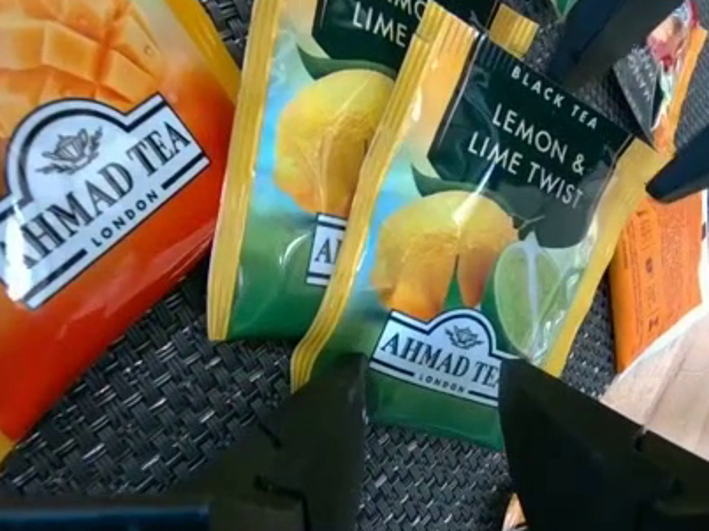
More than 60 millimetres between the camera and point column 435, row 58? Yep.
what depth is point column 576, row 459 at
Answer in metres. 0.072 metres.
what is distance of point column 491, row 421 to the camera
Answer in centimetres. 11.8 centimetres.
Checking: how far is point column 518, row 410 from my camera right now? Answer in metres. 0.091 metres.
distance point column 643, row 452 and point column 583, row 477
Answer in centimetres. 0.8 centimetres.
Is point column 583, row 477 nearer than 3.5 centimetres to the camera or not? Nope.
